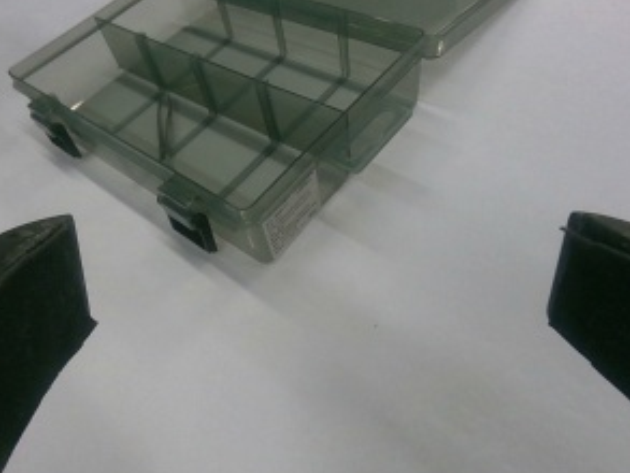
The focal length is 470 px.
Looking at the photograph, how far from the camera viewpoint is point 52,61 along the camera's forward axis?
0.883 ft

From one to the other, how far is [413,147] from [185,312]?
0.137 meters

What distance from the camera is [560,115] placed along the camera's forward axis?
238 millimetres

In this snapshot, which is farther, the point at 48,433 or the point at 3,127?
the point at 3,127

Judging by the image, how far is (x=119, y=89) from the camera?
0.302 meters

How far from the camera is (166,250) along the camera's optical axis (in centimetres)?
21.9

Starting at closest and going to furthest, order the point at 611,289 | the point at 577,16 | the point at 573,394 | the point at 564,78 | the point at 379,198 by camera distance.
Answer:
the point at 611,289
the point at 573,394
the point at 379,198
the point at 564,78
the point at 577,16

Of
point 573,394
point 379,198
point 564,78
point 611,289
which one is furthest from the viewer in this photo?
point 564,78

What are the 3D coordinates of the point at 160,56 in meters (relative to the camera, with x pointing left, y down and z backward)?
(0.090, -0.104, -0.266)

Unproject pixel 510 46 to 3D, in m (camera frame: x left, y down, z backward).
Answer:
(-0.112, -0.109, -0.276)

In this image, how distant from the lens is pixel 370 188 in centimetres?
22.7

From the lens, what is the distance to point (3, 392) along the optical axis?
0.197 feet

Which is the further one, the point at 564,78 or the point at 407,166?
the point at 564,78

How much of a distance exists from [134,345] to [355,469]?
0.335ft

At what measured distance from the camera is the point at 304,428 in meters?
0.166

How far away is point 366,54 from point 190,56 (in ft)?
0.312

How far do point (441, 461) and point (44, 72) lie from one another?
0.289 meters

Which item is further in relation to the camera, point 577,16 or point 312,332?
point 577,16

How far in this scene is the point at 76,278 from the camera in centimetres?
7.9

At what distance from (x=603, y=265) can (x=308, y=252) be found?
0.463 ft

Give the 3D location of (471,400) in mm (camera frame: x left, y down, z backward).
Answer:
(-54, 57, -165)

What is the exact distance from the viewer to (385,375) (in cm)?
17.3

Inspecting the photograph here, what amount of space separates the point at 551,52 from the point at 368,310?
188mm
